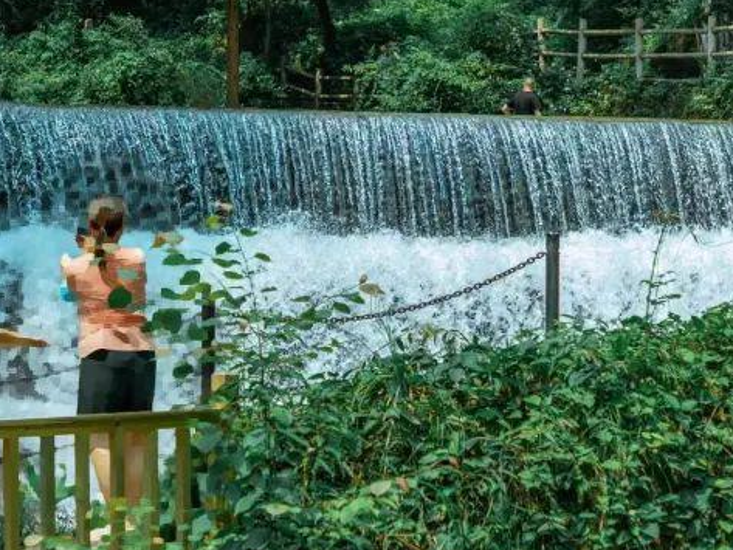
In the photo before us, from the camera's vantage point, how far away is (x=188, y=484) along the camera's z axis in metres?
6.62

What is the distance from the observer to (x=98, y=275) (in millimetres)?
7483

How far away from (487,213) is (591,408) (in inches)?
409

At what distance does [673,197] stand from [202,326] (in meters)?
12.2

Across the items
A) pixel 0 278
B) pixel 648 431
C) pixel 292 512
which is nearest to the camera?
pixel 292 512

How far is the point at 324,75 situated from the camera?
33.1 m

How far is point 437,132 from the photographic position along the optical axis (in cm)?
1790

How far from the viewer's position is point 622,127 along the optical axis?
18378 millimetres

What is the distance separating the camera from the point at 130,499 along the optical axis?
6.93 meters

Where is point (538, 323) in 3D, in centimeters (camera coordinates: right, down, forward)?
(163, 45, 1701)

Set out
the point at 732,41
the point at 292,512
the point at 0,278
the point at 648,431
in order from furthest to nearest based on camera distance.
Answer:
the point at 732,41 → the point at 0,278 → the point at 648,431 → the point at 292,512

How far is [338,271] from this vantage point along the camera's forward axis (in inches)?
665

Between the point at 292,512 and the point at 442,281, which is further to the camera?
the point at 442,281

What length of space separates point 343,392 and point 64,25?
2278cm

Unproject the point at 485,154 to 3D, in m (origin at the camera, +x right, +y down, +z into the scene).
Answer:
(1.19, -1.21, 17.97)

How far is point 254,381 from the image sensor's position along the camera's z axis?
6540 mm

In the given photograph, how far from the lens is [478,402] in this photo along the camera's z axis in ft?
24.7

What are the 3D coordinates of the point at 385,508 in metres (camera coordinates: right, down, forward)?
(0.07, 0.87, 6.71)

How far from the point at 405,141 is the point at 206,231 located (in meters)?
2.24

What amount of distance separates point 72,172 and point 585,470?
1053 cm

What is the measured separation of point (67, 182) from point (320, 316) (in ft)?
35.6

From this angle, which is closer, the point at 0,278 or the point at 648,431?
the point at 648,431

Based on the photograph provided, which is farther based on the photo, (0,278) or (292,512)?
(0,278)
